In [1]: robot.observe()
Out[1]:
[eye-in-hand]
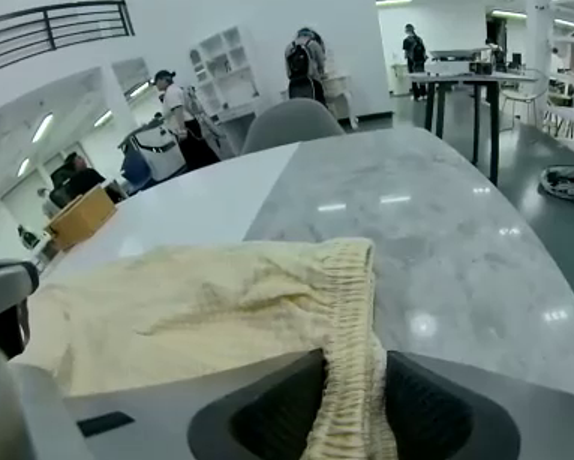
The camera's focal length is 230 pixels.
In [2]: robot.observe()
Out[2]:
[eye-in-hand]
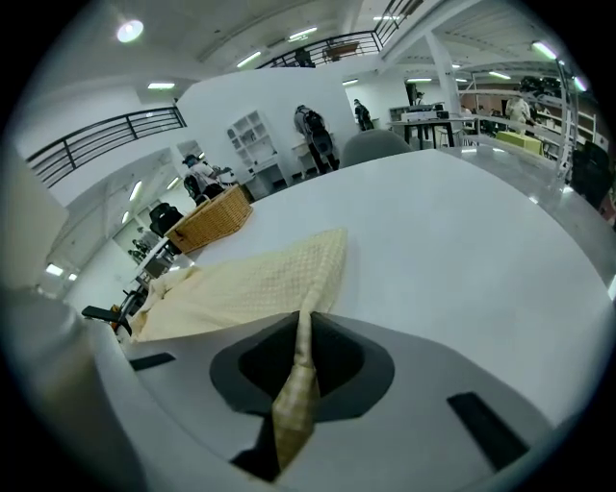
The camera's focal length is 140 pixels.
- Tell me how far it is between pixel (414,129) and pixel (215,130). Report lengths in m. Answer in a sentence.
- The distance of pixel (414,129) from pixel (215,130) is about 6.2 metres.
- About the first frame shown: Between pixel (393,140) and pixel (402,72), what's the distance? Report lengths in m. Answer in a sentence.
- The real-world distance between pixel (393,140) and pixel (402,72) is approximately 5.6 metres.
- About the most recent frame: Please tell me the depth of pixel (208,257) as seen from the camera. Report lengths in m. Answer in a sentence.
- The estimated depth of pixel (208,257) from the camera is 0.3 metres.
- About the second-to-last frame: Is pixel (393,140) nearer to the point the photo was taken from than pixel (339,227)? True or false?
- False.
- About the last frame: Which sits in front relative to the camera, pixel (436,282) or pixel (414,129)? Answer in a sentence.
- In the comparison between pixel (436,282) and pixel (414,129), the closer to the camera is pixel (436,282).
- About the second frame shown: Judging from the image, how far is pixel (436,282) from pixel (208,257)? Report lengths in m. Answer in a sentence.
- The real-world distance between pixel (436,282) and pixel (208,257) is approximately 0.4 metres.
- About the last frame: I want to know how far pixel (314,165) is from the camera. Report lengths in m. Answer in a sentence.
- Relative to the camera, pixel (314,165) sits at a depth of 3.3 metres.
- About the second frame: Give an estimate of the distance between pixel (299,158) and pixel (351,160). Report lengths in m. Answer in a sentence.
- A straight line from pixel (299,158) to pixel (351,160) would be 2.9 metres long.
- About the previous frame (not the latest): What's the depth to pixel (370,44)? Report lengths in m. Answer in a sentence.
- Looking through the camera, pixel (370,44) is about 2.6 metres away.
